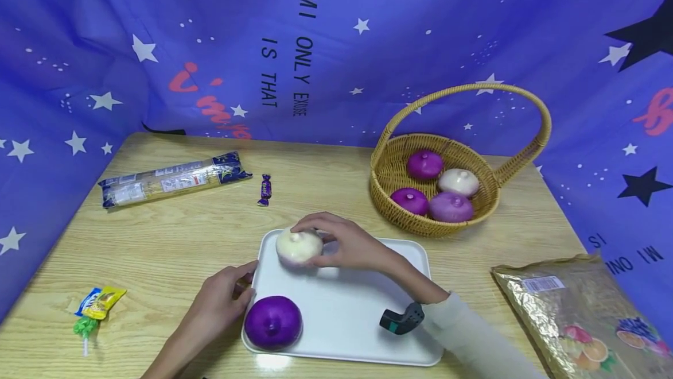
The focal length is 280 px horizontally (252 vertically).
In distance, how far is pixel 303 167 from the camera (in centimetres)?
65.1

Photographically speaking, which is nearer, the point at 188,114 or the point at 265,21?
the point at 265,21

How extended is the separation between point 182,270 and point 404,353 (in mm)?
385

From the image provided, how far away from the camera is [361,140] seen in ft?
2.244

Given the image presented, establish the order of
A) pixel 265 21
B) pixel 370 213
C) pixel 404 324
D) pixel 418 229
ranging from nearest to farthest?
pixel 404 324 → pixel 265 21 → pixel 418 229 → pixel 370 213

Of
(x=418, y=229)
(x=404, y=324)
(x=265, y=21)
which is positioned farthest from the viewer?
(x=418, y=229)

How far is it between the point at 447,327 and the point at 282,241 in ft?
0.853

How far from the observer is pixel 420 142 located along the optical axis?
65.1 cm

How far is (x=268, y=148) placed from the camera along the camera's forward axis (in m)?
0.673

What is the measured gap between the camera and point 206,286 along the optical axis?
1.258 ft

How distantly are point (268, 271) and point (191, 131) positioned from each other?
0.424 m

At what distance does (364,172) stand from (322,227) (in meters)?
0.265

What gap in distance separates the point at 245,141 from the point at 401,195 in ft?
1.307

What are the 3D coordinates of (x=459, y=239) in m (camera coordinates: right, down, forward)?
(0.244, 0.110, 0.578)

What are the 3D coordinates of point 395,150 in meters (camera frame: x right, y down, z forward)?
(0.136, -0.100, 0.662)

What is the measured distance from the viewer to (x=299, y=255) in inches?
17.22

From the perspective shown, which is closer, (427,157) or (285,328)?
(285,328)

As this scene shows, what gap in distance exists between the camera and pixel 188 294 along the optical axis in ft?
1.470

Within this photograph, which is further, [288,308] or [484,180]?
[484,180]

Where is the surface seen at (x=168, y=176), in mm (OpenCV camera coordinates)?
(-338, -30, 547)

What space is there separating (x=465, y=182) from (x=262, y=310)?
46.6 centimetres

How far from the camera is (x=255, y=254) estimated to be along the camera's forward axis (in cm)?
50.3

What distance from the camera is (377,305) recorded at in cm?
47.8
